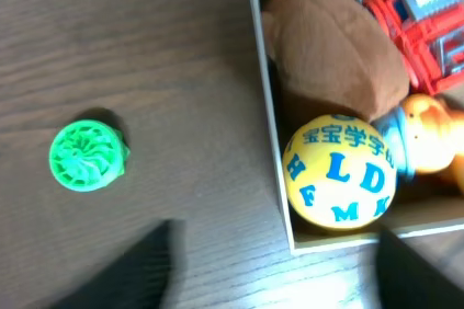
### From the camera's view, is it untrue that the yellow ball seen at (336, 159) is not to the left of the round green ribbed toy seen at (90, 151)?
no

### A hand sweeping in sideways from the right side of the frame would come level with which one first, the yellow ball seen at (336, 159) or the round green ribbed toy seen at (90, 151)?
the yellow ball

